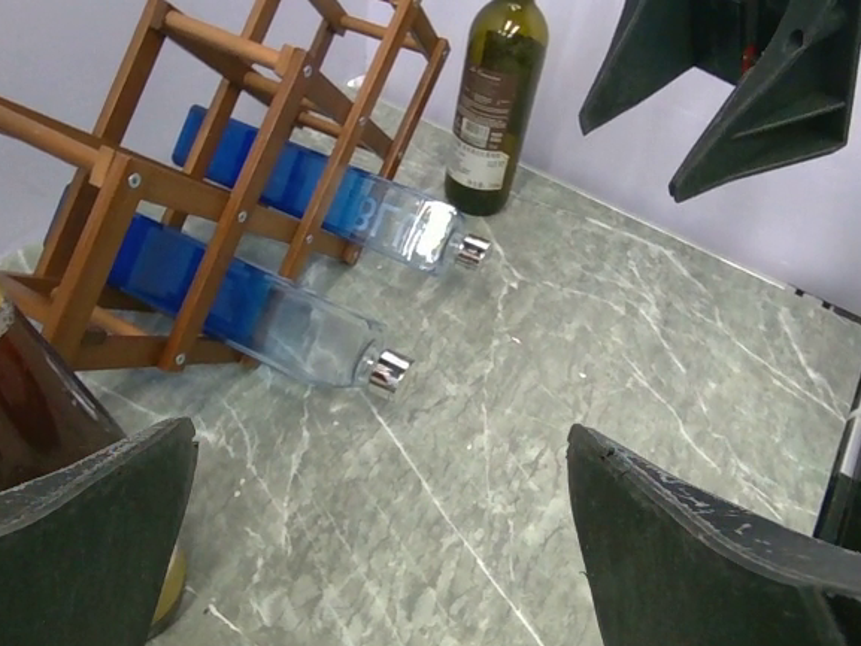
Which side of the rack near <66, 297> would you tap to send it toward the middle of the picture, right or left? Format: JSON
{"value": "left"}
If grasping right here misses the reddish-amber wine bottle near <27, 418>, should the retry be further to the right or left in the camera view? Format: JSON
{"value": "left"}
